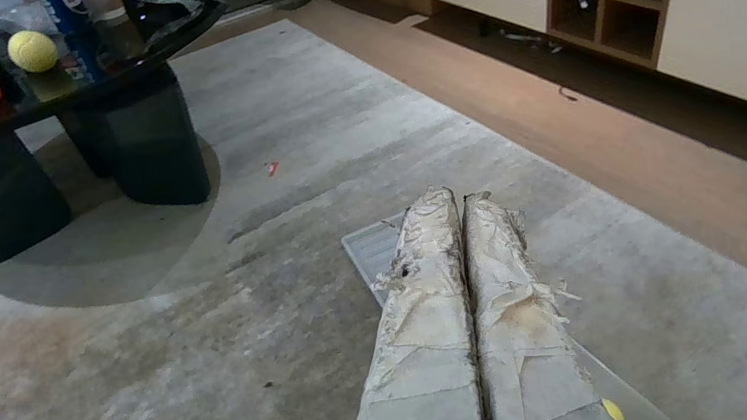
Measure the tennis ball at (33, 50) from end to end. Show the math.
True size ≈ 6.7 cm
Opposite edges: (33, 31), (33, 72)
Apparent size = 72 − 31 = 41 px
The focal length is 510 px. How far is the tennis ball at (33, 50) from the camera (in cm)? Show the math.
Depth = focal length × true size ÷ apparent size = 510 × 6.7 ÷ 41 = 83.3 cm
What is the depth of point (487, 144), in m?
1.317
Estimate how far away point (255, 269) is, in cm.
107.5
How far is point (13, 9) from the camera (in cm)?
100.2
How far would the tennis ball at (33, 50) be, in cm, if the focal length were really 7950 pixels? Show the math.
Depth = focal length × true size ÷ apparent size = 7950 × 6.7 ÷ 41 = 1299.1 cm
